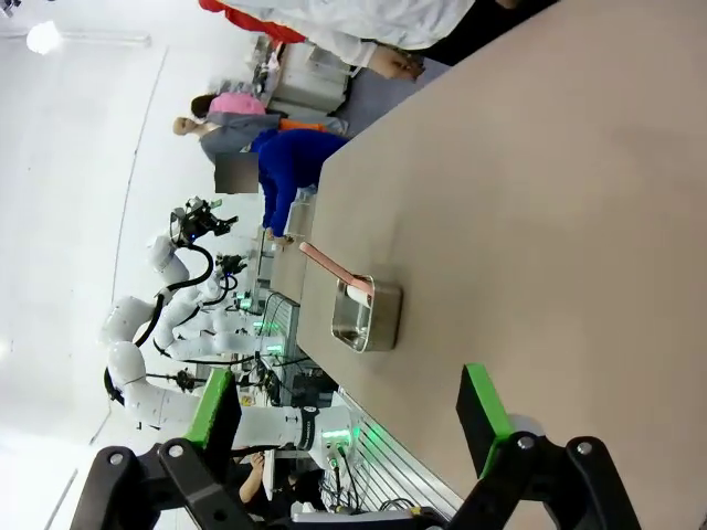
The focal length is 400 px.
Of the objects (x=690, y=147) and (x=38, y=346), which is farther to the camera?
(x=38, y=346)

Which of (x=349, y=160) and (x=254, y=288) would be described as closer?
(x=349, y=160)

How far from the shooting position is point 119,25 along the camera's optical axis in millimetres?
3959

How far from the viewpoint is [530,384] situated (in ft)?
1.183

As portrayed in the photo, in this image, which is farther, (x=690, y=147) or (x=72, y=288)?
(x=72, y=288)

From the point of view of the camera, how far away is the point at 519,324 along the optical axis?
0.392 meters

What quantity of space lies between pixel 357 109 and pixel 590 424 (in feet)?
13.594

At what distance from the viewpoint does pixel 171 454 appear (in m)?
0.102

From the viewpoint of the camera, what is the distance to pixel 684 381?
0.693 feet

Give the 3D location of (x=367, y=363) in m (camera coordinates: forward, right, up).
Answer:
(0.732, 0.024, -0.170)

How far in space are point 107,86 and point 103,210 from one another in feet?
5.507

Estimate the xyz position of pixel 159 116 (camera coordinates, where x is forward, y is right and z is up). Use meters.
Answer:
(4.377, -2.450, 1.961)

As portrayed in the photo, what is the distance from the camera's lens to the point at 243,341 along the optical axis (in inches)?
85.57

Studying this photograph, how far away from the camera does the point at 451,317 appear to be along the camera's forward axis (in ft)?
1.668

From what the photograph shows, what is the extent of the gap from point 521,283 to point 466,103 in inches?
11.43

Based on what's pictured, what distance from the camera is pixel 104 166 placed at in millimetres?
4119

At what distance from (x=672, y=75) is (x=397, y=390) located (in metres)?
0.558

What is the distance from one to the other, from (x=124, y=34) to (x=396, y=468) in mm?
5879

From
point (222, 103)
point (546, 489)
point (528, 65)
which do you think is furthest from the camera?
point (222, 103)

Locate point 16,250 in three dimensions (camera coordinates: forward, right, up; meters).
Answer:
(3.655, -4.151, 0.271)

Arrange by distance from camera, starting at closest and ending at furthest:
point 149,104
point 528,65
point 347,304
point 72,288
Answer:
1. point 528,65
2. point 347,304
3. point 72,288
4. point 149,104

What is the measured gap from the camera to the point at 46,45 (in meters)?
3.689

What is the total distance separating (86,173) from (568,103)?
5.179 metres
